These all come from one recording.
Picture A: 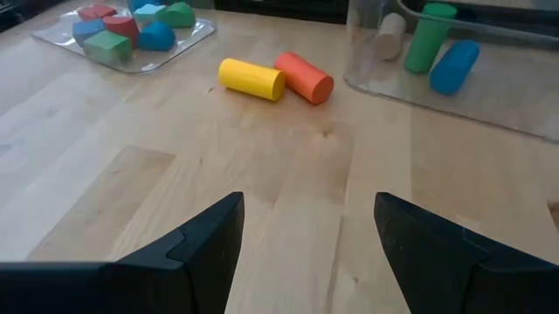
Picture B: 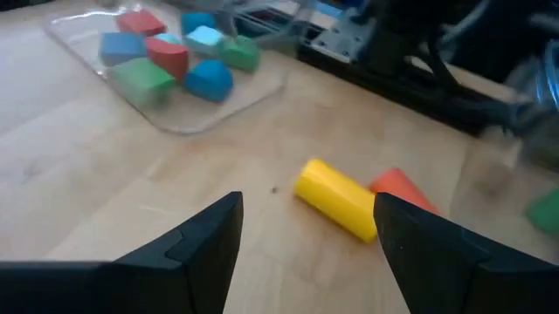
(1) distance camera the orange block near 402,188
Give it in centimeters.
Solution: roughly 19.2 cm
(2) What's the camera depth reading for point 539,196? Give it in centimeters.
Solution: roughly 26.1 cm
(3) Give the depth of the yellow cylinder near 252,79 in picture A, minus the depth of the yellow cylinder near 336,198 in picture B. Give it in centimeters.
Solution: 8.9 cm
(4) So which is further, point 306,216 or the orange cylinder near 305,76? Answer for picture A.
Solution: the orange cylinder near 305,76
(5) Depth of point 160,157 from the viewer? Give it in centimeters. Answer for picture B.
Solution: roughly 20.4 cm
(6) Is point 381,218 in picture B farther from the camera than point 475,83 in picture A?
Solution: no
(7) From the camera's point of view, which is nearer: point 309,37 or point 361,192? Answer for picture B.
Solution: point 361,192
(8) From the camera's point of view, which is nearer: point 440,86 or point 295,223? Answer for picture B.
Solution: point 295,223
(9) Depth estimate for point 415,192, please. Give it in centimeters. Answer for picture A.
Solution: roughly 21.0 cm
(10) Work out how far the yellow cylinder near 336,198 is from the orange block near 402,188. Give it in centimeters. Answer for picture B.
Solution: roughly 4.8 cm
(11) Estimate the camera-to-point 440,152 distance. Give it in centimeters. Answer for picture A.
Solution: roughly 23.8 cm
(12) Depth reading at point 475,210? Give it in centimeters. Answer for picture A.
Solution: roughly 20.1 cm
